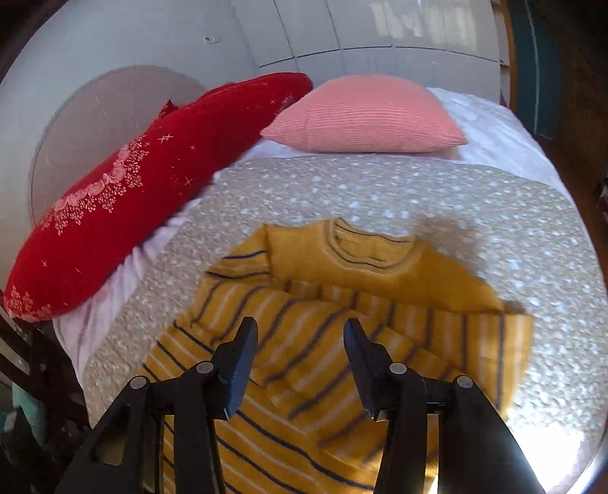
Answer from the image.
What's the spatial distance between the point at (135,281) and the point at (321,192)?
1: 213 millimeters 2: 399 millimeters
2

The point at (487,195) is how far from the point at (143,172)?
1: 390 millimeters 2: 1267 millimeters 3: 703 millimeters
3

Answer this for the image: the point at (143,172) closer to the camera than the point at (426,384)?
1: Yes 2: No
2

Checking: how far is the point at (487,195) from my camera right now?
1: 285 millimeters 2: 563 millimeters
1

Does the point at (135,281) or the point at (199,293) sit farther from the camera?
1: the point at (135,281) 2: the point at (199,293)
1

